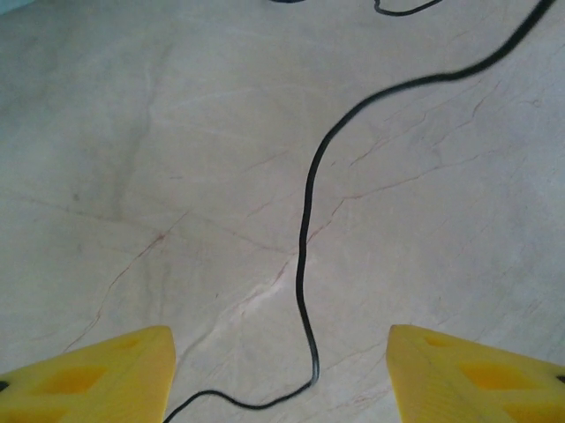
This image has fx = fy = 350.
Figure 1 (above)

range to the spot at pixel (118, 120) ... 11.9 cm
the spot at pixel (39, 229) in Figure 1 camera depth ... 11.5 cm
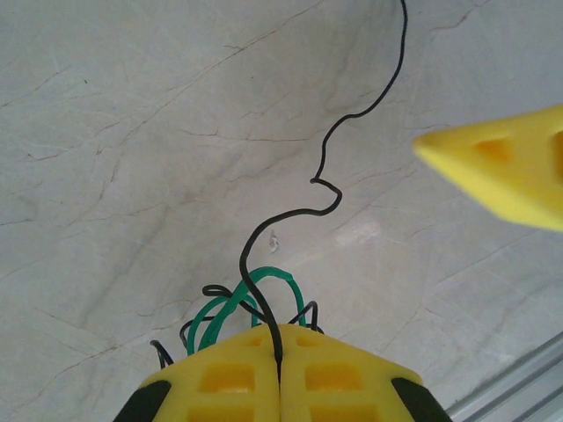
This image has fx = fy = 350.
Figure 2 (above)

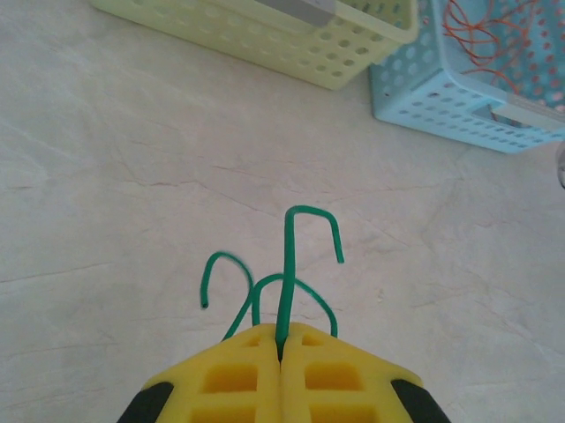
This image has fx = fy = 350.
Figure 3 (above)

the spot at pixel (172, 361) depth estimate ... 19.7 cm
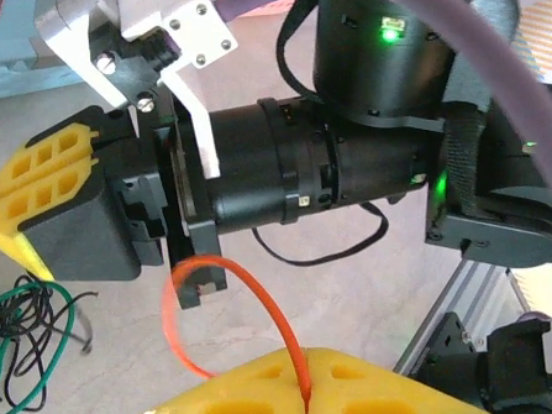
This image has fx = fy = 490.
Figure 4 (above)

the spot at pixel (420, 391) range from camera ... 7.2 cm
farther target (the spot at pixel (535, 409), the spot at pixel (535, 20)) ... The spot at pixel (535, 20)
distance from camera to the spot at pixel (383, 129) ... 20.7 cm
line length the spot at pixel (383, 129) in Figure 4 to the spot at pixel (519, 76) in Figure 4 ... 12.9 cm
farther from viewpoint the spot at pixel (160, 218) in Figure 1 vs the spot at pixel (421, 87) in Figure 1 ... The spot at pixel (421, 87) in Figure 1
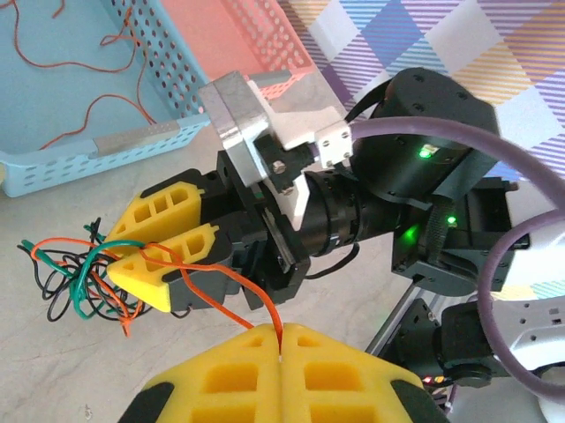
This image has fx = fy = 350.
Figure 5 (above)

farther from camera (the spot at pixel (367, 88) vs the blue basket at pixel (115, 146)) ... The spot at pixel (367, 88)
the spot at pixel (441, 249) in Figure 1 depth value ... 19.1 cm
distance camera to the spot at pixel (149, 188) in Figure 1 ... 12.6 cm
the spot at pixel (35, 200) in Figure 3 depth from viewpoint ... 18.7 cm
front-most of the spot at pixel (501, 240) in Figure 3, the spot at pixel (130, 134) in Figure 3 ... The spot at pixel (130, 134) in Figure 3
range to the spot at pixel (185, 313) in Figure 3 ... 20.6 cm
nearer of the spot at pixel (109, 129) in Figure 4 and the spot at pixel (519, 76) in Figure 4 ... The spot at pixel (519, 76) in Figure 4
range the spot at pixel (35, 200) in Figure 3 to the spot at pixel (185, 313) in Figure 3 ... 10.4 cm
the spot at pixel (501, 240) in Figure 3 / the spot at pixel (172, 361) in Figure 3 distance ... 32.3 cm
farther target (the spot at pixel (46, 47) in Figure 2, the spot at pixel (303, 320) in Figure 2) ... The spot at pixel (303, 320) in Figure 2
